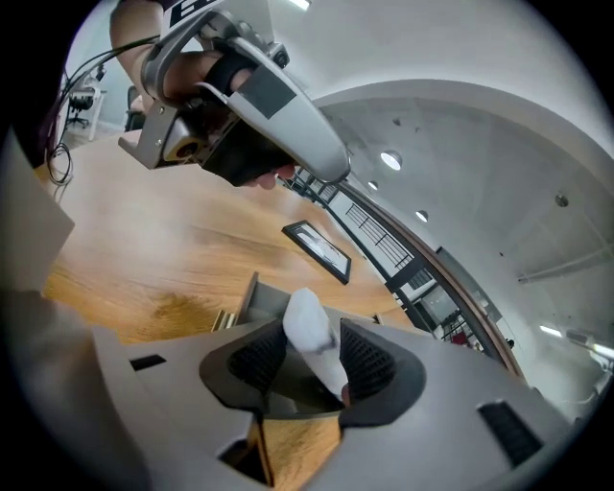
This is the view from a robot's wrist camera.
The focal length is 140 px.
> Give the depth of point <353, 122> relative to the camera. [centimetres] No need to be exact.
401 cm
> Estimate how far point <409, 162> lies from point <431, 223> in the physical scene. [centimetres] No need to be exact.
274 cm
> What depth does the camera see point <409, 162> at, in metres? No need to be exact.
3.97 m
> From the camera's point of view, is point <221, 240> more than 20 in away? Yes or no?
No
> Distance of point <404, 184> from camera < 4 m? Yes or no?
No
